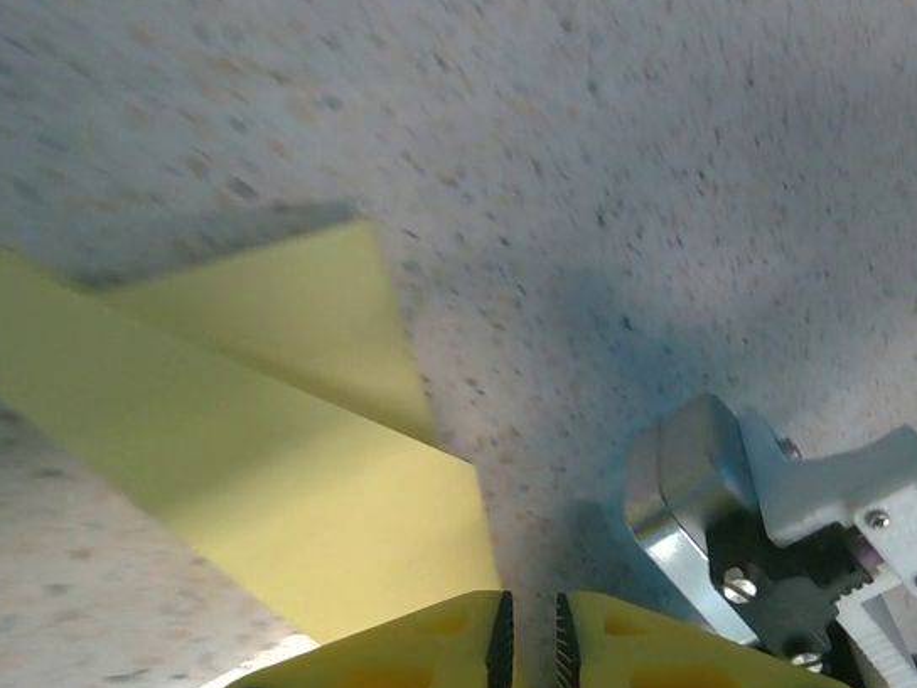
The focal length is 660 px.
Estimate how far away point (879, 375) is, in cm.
29.4
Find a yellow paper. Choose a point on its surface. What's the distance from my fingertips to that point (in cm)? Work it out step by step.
Where the fingertips would meet: at (534, 624), depth ≈ 9.3 cm
Yellow paper: at (348, 523), depth ≈ 15.1 cm
Ahead = object depth − fingertip depth = 15.1 − 9.3 = 5.8 cm
Right of the fingertips ≈ -4.2 cm
Down from the fingertips ≈ -0.2 cm
Total distance = √(ahead² + right² + down²) = √(5.8² + (-4.2)² + (-0.2)²) = 7.2 cm
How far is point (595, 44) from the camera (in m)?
0.185
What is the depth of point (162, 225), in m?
0.125
